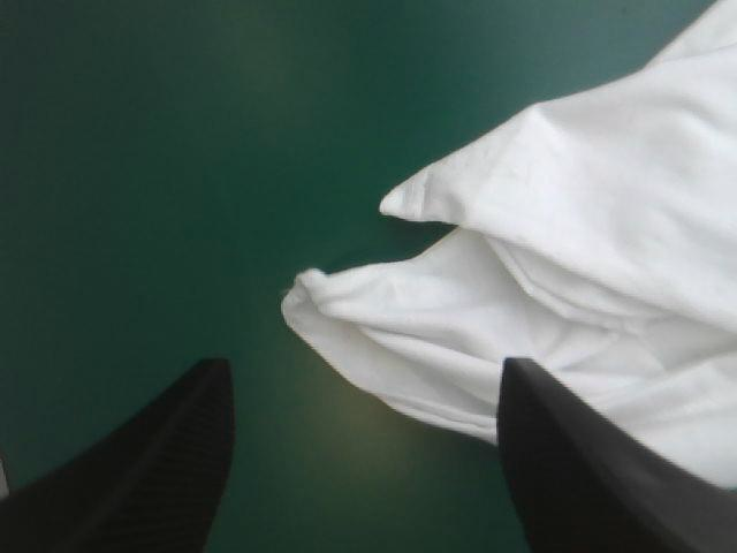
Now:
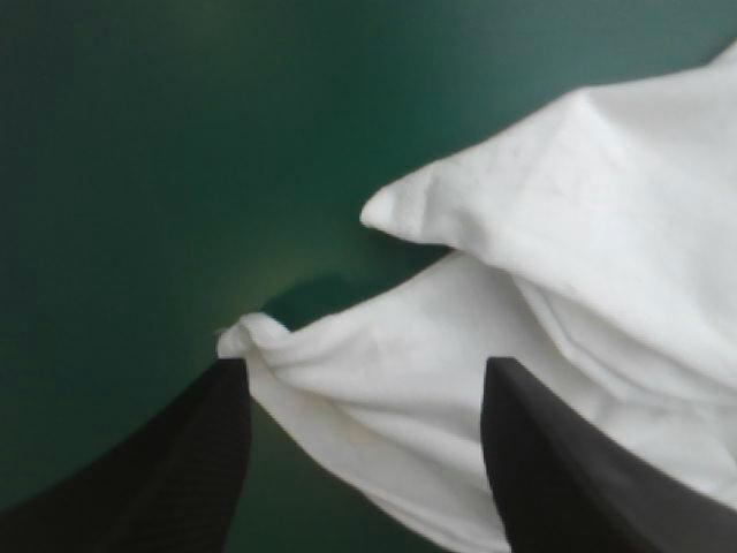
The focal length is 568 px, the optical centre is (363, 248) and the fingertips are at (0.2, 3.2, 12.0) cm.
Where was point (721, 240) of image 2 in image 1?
[633, 199]
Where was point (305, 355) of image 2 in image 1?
[340, 292]
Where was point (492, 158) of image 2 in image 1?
[469, 157]
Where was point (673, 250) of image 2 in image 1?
[598, 209]
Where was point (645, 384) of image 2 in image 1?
[584, 305]
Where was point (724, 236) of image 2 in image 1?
[636, 196]
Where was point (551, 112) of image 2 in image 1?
[511, 123]
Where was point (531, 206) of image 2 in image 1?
[495, 187]
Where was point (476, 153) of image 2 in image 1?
[458, 155]
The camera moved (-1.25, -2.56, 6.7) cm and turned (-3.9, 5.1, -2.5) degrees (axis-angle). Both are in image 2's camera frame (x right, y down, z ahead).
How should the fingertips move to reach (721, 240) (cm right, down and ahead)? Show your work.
In image 1: (633, 199)
Lens distortion: small
Corrected for the turn = (633, 199) rotated by (3.9, -5.1, 2.5) degrees = (578, 173)
Shift in x = 578 - 721 = -143 px
Pixels from centre = 578 - 363 = 215 px
Depth = (focal length * move right - pixels from centre * move ahead) / shift = (568 * (-1.25) - 215 * 6.7) / (-143) = (-710 - 1440.5) / (-143) = -2150.5 / (-143) = 15.0 cm
Right of the camera ~ 9.3 cm
Down from the camera ~ -0.2 cm
From the fingertips = (right, down, depth) - fingertips = (9.3, -0.2, 15.0) - (0.2, 3.2, 12.0) = (9.1, -3.4, 3.0) cm
Between the fingers? no
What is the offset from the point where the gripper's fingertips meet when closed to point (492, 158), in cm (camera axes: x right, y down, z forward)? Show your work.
In image 1: (469, 157)
Lens distortion: small
Corrected for the turn = (469, 157) rotated by (3.9, -5.1, 2.5) degrees = (423, 122)
Shift in x = 423 - 492 = -69 px
Pixels from centre = 423 - 363 = 60 px
Depth = (focal length * move right - pixels from centre * move ahead) / shift = (568 * (-1.25) - 60 * 6.7) / (-69) = (-710 - 402) / (-69) = -1112 / (-69) = 16.1 cm
Right of the camera = (x - centre x) * depth / focal length = (492 - 363) * 16.1 / 568 = 3.7 cm
Down from the camera = (y - centre y) * depth / focal length = (158 - 248) * 16.1 / 568 = -2.6 cm
From the fingertips = (right, down, depth) - fingertips = (3.7, -2.6, 16.1) - (0.2, 3.2, 12.0) = (3.5, -5.8, 4.1) cm
Between the fingers? no
